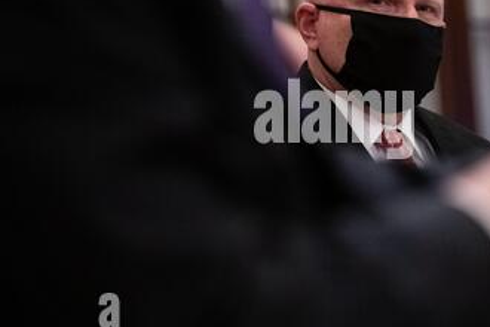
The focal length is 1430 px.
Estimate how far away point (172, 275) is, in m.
0.949
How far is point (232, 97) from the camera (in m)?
0.987
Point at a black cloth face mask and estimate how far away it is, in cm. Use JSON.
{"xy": [388, 54], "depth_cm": 182.4}
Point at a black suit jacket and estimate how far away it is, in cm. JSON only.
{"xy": [431, 128], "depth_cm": 186.7}
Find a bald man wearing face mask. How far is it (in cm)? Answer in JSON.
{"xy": [379, 40], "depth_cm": 184.6}
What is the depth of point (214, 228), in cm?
95.4
